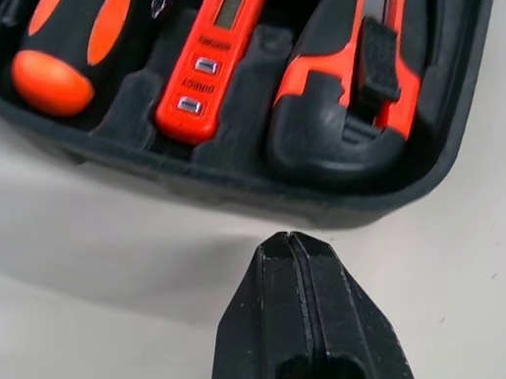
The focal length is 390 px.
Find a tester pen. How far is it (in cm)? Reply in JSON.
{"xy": [211, 57], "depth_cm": 11.9}
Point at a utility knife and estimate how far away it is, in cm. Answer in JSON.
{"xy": [337, 78], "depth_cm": 10.9}
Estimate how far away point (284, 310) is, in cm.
6.6
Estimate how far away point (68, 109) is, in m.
0.115
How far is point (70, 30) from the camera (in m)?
0.111
